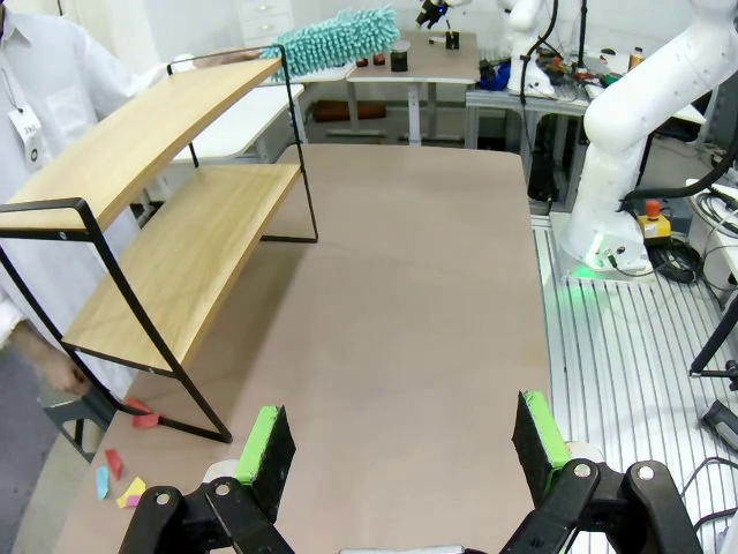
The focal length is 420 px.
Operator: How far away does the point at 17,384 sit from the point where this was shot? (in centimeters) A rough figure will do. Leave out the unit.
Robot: 150
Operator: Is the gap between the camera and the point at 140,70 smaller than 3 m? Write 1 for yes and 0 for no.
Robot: 1
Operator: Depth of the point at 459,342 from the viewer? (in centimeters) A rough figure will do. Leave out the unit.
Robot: 58
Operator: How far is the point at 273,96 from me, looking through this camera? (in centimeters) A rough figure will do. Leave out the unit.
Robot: 142
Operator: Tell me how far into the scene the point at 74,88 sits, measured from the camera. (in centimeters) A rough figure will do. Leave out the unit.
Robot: 56
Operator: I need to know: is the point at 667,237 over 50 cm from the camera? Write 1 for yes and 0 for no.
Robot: 1
